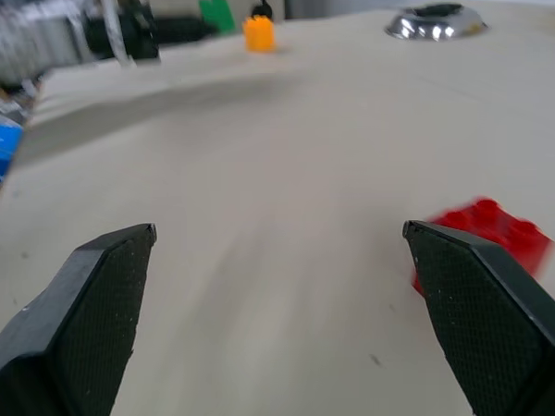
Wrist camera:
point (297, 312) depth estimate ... 6.8 inches
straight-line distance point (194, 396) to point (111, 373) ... 3.1 inches
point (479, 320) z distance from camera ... 2.8 inches
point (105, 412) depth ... 2.7 inches
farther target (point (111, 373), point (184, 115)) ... Point (184, 115)
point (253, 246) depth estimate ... 8.3 inches
